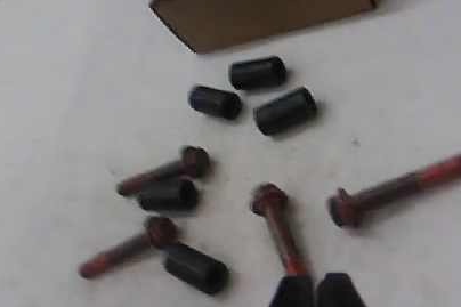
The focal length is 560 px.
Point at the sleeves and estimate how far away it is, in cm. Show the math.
Pixel: (283, 110)
Edge pixels: (258, 126), (313, 99)
Size in the image = sqrt((313 - 258)^2 + (126 - 99)^2) = 61 px
True size ≈ 3.7 cm
Depth = focal length * true size / size in the image = 560 * 3.7 / 61 = 34.0 cm
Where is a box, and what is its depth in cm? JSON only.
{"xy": [266, 6], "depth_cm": 36.4}
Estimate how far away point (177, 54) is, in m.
0.432
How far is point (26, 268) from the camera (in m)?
0.379
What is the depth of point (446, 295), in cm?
24.2
